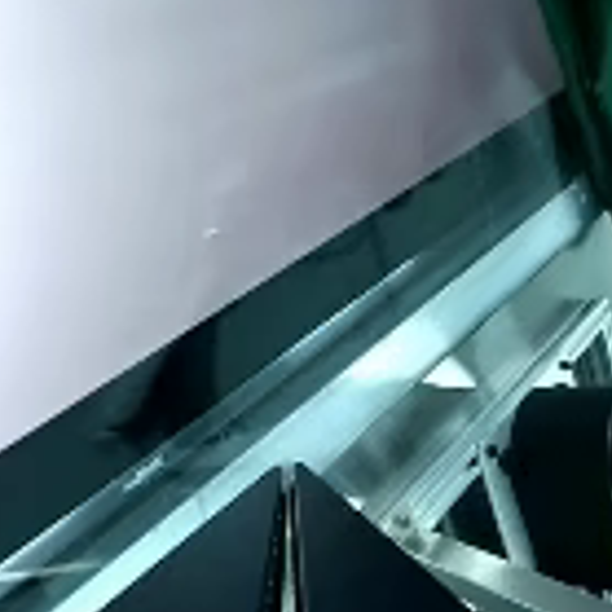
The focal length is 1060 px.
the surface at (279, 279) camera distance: 23.3 in
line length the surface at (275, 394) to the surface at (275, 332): 1.4 in
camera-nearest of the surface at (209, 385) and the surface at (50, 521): The surface at (50, 521)
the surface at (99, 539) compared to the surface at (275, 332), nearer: The surface at (99, 539)
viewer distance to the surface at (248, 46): 22.6 in
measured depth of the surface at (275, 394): 22.8 in
